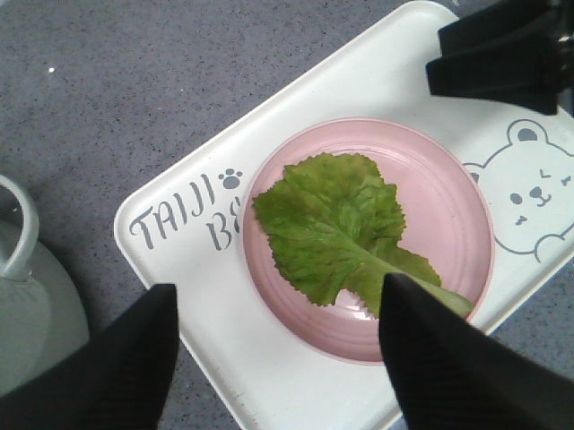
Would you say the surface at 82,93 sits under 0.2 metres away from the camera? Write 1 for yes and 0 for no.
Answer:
0
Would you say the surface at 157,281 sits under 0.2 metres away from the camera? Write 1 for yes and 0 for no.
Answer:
0
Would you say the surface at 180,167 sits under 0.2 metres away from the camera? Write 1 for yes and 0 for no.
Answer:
0
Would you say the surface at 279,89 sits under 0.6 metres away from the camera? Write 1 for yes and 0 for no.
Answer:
1
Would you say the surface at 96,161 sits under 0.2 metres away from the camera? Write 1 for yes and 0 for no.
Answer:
0
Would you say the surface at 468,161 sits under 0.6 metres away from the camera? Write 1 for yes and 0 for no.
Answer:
1
